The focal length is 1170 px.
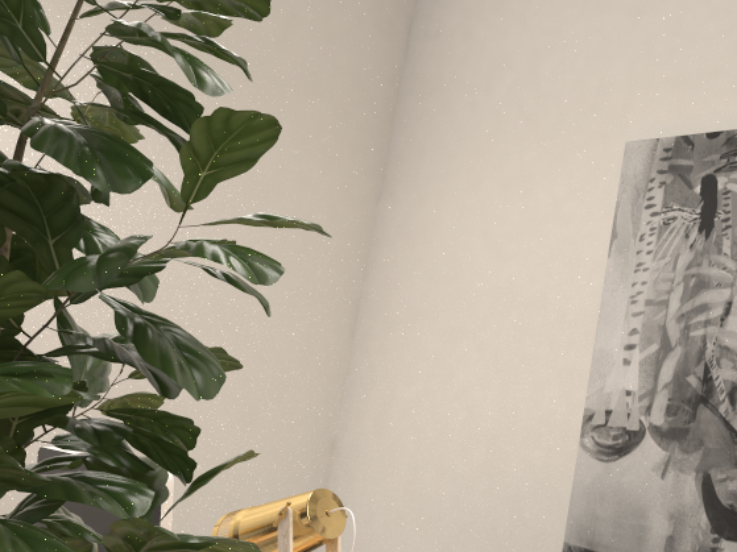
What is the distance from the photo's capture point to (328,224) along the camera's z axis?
3965 millimetres

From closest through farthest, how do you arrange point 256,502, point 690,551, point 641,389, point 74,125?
1. point 74,125
2. point 690,551
3. point 641,389
4. point 256,502

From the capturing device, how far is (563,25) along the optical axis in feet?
12.0

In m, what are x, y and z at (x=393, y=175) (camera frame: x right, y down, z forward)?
(0.09, -0.35, 4.09)

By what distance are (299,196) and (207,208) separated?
1.19 feet

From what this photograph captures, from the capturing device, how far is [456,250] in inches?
148

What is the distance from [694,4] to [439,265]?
1.12 m

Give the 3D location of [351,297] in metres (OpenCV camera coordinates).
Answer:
(-0.06, 0.07, 4.03)

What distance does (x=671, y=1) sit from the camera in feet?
11.0

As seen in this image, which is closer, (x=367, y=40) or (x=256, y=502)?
(x=256, y=502)

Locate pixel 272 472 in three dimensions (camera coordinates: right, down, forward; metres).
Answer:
(-0.31, 0.64, 3.80)

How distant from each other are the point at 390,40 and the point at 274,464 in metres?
1.54

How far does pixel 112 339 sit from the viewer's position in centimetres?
93

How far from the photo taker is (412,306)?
385cm

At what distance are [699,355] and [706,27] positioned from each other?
95 centimetres

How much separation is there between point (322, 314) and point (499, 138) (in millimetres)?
831

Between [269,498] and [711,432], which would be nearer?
[711,432]

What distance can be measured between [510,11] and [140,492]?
323cm

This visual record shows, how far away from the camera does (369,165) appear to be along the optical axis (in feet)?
13.4

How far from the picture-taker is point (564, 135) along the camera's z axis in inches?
139

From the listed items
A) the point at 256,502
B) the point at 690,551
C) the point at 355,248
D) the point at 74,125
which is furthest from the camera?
the point at 355,248

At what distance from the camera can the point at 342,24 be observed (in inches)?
158

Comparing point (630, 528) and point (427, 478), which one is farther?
point (427, 478)
